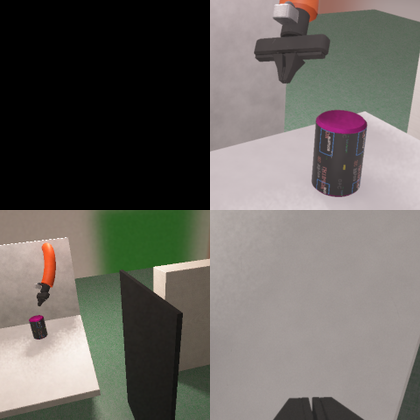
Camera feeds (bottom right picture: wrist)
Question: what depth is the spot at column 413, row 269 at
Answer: 251 millimetres.

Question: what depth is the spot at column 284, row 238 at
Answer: 290 millimetres.

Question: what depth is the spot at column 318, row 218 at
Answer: 298 millimetres.

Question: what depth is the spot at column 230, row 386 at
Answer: 219 millimetres.

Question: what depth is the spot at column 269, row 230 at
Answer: 299 millimetres.

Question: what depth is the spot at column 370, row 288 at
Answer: 248 millimetres.

